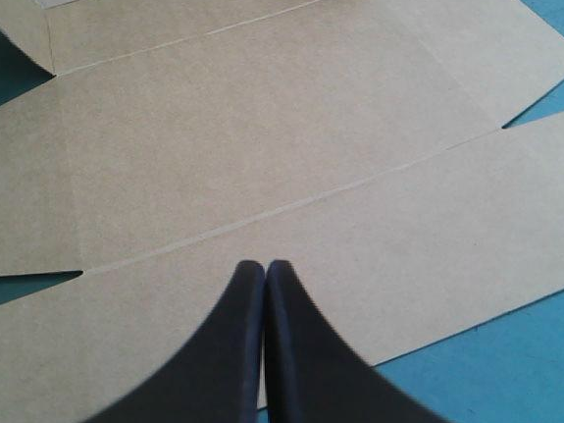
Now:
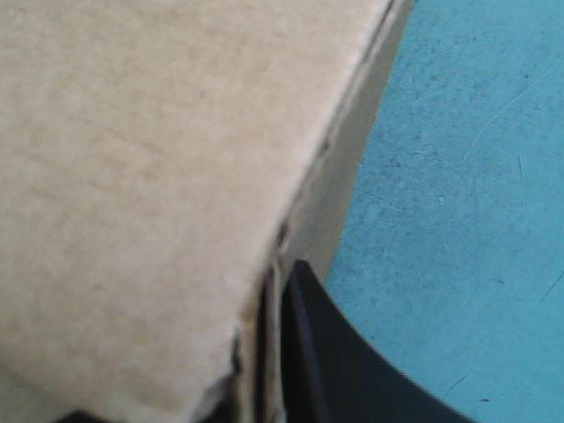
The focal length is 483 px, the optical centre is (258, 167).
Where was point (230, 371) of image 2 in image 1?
on the gripper
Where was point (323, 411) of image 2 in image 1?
on the gripper
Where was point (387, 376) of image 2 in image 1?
on the gripper
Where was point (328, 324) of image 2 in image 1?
on the gripper
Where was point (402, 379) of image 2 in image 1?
on the gripper
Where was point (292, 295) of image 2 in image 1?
on the gripper
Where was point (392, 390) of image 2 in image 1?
on the gripper
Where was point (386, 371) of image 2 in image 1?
on the gripper
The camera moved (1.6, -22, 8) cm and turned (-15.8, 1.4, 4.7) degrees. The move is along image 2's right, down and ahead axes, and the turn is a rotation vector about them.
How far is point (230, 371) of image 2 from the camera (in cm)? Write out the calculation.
Match in image 1: it moves with the camera, so can't triangulate
Estimated depth ≈ 7.3 cm
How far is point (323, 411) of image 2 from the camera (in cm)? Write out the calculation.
Match in image 1: it moves with the camera, so can't triangulate
Estimated depth ≈ 6.2 cm
